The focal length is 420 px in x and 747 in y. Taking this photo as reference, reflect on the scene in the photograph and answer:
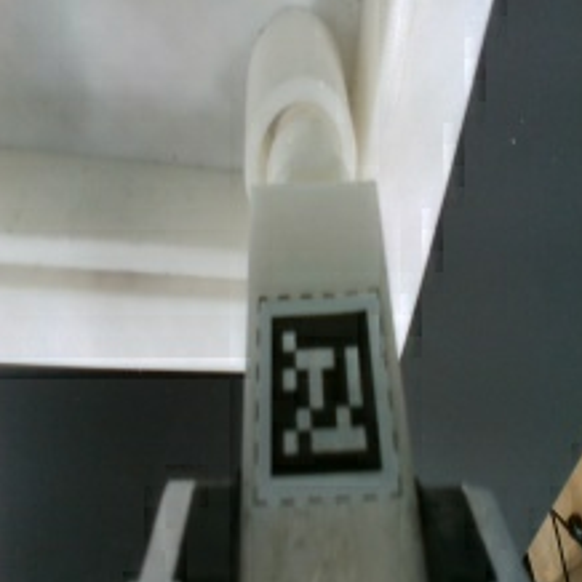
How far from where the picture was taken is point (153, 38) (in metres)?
0.135

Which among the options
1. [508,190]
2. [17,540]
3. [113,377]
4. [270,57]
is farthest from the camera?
[17,540]

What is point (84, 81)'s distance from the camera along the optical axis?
0.139m

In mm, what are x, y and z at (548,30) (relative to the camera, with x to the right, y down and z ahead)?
(90, -51, 146)

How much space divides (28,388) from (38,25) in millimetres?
104

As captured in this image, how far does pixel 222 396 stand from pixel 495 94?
14.0cm

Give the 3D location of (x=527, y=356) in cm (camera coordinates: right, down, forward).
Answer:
(12.0, 1.9, 21.3)

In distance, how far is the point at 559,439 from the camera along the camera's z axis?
24.5cm

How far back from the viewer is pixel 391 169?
130 mm

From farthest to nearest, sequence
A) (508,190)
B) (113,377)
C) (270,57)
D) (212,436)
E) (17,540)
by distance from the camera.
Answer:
(17,540) → (212,436) → (113,377) → (508,190) → (270,57)

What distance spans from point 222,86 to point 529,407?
19.2 cm

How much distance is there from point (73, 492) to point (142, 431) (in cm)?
4.9

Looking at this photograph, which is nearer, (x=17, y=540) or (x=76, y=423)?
(x=76, y=423)

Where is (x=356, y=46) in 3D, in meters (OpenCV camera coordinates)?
(0.022, -0.046, 0.140)

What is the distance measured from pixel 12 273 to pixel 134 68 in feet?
0.176

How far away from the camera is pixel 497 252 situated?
184 millimetres

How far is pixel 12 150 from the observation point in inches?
5.77

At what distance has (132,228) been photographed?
13.8 cm

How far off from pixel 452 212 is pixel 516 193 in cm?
2.6

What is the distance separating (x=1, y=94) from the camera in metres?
0.139

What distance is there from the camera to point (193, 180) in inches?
5.97

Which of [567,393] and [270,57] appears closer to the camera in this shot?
[270,57]

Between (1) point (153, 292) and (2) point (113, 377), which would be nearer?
(1) point (153, 292)
